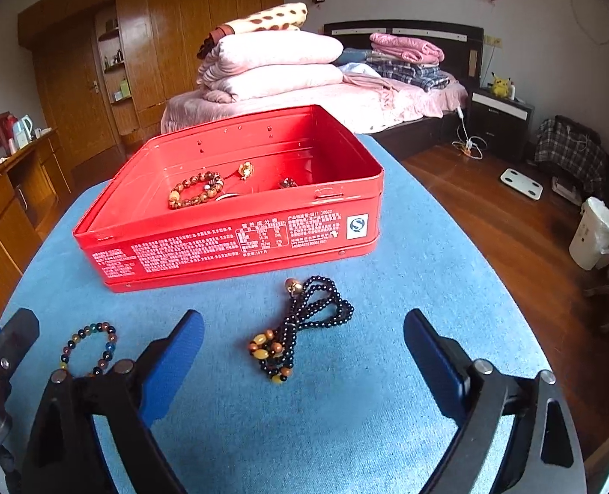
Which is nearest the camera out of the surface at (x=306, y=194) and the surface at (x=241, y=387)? the surface at (x=241, y=387)
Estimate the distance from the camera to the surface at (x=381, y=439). ~105 millimeters
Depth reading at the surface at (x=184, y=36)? ~2186 millimeters
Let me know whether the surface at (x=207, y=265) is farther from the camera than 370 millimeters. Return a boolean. false
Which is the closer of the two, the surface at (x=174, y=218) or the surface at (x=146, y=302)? the surface at (x=174, y=218)
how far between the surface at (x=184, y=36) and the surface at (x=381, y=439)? ~3710 millimeters
